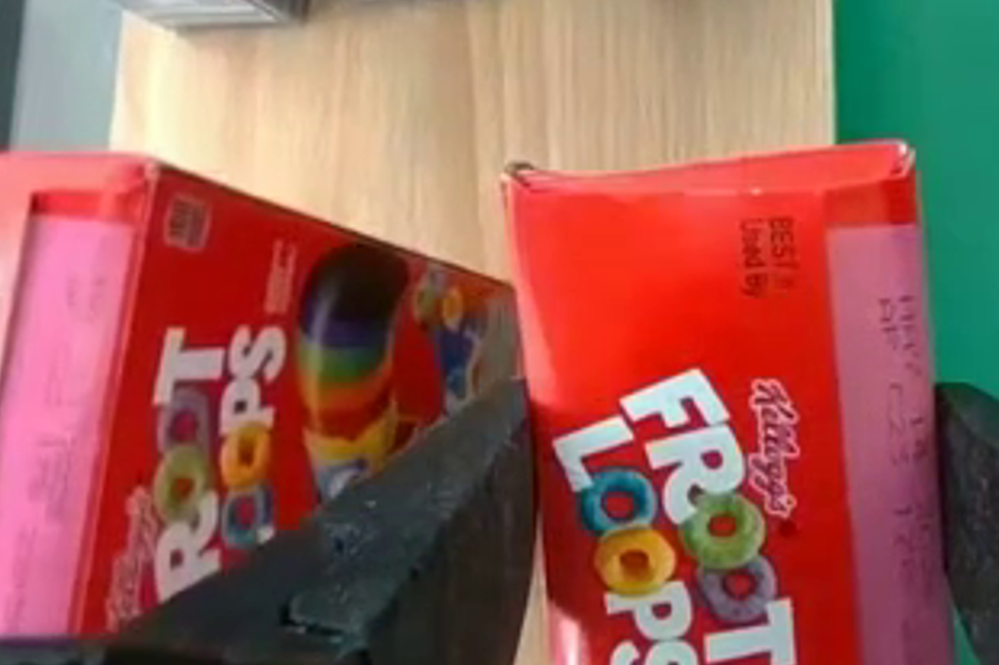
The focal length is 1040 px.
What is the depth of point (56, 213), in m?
0.128
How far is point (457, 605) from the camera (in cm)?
7.3
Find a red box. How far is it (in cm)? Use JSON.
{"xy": [721, 277], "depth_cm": 9.4}
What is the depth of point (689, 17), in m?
0.244
